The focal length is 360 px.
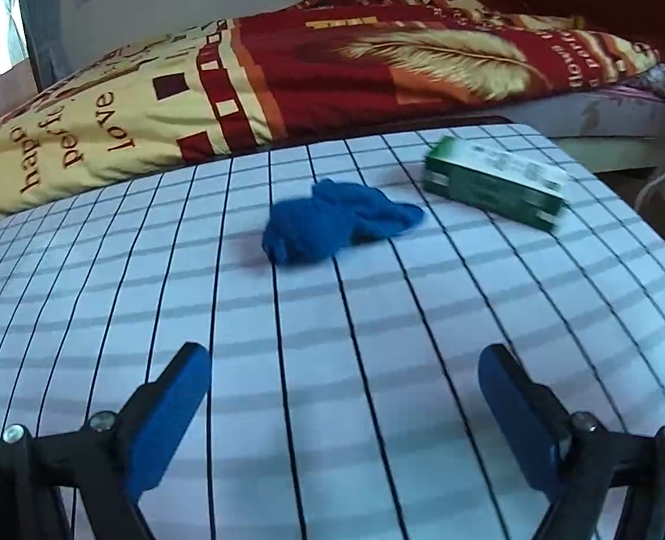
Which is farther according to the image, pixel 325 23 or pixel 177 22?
pixel 177 22

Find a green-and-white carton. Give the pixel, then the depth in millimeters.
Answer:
(494,184), 267 millimeters

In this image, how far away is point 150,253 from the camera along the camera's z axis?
293 millimetres

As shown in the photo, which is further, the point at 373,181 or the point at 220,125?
the point at 220,125

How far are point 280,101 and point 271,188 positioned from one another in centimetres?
15.5

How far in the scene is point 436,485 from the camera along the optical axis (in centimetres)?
14.6

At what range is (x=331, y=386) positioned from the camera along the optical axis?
7.61 inches

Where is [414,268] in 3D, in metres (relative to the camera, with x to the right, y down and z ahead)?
(0.059, -0.001, 0.251)

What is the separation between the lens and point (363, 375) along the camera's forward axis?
19.6cm

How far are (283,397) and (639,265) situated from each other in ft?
0.97

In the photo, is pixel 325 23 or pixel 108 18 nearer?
pixel 325 23

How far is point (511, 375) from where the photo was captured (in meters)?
0.09

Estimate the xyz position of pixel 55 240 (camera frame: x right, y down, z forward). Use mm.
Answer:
(-326, -28, 323)

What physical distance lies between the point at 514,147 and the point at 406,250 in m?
0.23

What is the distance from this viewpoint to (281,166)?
0.38 m

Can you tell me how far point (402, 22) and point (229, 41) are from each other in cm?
36.5

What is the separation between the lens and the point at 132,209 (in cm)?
34.9

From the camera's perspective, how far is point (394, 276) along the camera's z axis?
0.25 m

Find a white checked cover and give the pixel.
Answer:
[351, 347]

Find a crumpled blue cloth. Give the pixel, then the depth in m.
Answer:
(337, 222), 0.245 m
